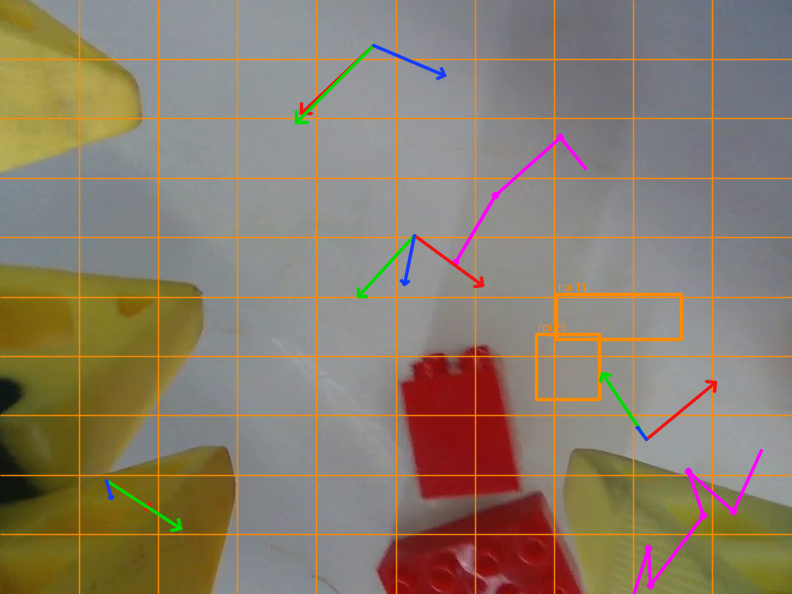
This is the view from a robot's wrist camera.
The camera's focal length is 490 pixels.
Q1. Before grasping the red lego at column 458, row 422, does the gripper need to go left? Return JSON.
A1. {"value": false}

